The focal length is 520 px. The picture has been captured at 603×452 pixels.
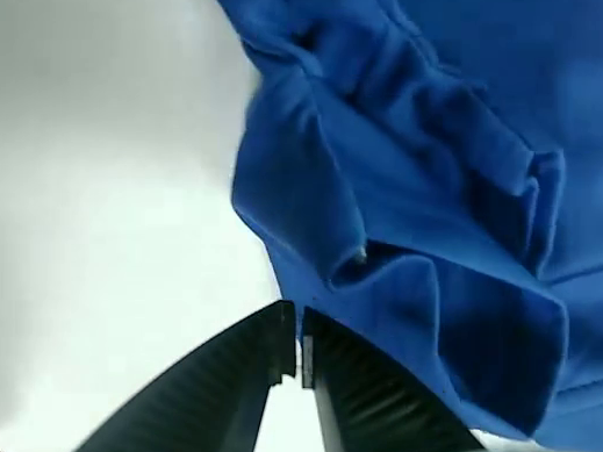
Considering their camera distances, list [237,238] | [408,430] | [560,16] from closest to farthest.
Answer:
[408,430]
[560,16]
[237,238]

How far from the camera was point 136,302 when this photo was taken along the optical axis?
18.6 cm

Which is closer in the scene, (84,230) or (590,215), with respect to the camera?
(590,215)

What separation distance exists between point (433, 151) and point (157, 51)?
8.4 cm

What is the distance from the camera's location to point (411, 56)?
14.2 centimetres

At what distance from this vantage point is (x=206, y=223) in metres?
0.172

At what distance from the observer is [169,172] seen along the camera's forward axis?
16.6cm

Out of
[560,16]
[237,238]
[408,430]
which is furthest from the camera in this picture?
[237,238]

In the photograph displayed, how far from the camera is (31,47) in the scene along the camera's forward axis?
154mm

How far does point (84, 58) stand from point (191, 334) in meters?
0.096

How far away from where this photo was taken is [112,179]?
168 mm

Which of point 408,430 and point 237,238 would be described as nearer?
point 408,430

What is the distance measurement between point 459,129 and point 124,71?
0.097 meters

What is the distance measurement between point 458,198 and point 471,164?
0.42 inches

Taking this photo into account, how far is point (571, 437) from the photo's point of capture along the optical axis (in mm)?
162

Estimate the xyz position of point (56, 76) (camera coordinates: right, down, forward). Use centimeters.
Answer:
(-7.1, -4.3, 15.7)

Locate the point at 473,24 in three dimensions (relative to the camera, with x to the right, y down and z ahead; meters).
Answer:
(0.046, -0.054, 0.142)

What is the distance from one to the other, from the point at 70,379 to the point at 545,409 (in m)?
0.168

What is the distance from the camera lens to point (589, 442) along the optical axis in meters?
0.162

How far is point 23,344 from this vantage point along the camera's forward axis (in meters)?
0.196

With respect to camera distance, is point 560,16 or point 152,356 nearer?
point 560,16

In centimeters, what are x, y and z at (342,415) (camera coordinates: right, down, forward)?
(0.7, 3.4, 9.2)

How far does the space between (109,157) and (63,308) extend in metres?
0.061
